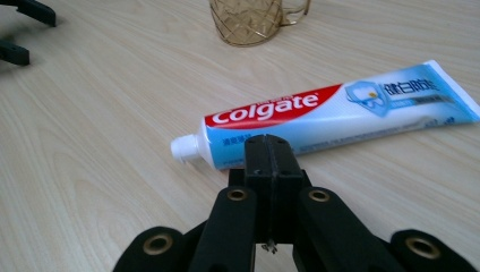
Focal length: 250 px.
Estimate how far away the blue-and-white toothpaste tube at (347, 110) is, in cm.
17.5
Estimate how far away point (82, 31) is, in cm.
32.3
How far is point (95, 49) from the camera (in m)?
0.29
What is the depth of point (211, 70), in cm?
24.0
